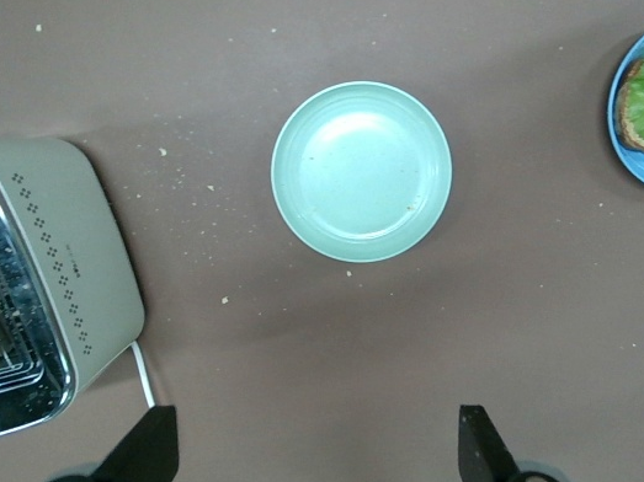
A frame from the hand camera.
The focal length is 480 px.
Prompt: Can you tell how far the surface at (186, 371) is from the camera? Roughly is fine.
Response: Around 60 cm.

Prompt: Tell me how far it is between the surface at (186, 371) and the surface at (133, 112). Roughly is fine.
Response: Around 31 cm.

Prompt: What's the distance to the surface at (229, 230) from the camera position? Roughly is fine.
Response: Around 56 cm.

Prompt: Checking: how far is the surface at (408, 353) from the surface at (47, 298)? Roughly is fine.
Response: Around 39 cm.

Prompt: Estimate depth: the surface at (121, 325). Roughly is fine.
Response: Around 51 cm.

Prompt: What's the z-distance of the surface at (81, 266) from the camera? Roughly is fine.
Response: Around 45 cm.

Prompt: Compare the depth of the surface at (133, 112) and the surface at (47, 298). Which is farther?
Response: The surface at (133, 112).

